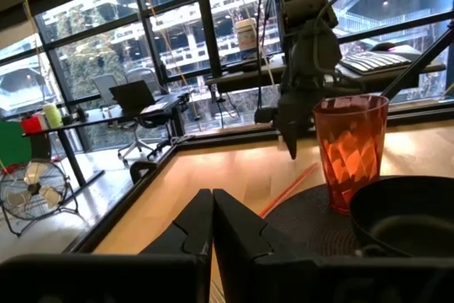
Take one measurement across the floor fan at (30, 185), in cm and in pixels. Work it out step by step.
Real size ≈ 55.5 cm
Edges: (22, 165), (43, 217)
Apparent size = √((43 − 22)² + (217 − 165)²) = 56 px
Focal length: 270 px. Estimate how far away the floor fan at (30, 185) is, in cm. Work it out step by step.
Distance = focal length × real size ÷ apparent size = 270 × 55.5 ÷ 56 = 267.6 cm
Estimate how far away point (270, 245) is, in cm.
6.2
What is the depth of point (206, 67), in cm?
331.1
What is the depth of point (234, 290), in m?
0.074
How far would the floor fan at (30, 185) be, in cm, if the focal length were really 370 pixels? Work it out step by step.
Distance = focal length × real size ÷ apparent size = 370 × 55.5 ÷ 56 = 366.7 cm
